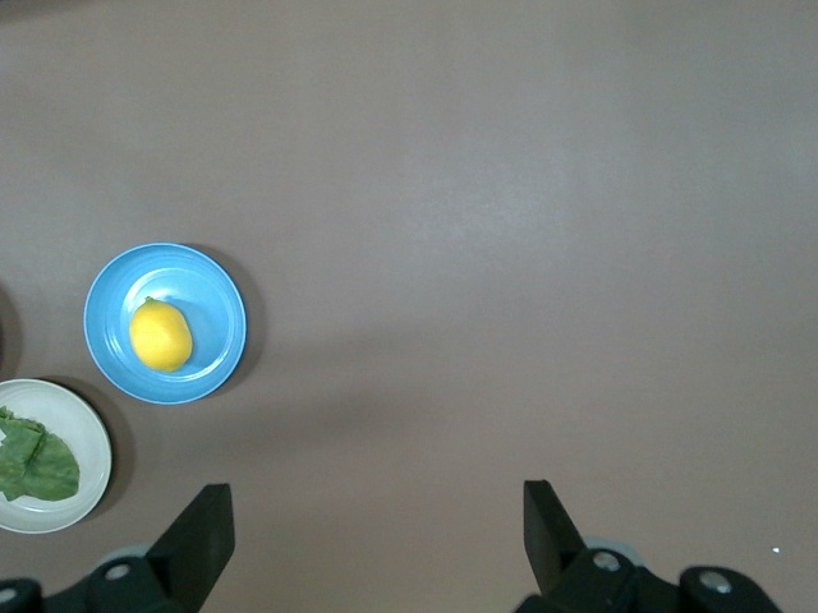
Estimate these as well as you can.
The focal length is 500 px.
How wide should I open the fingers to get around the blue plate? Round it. about 0.20 meters
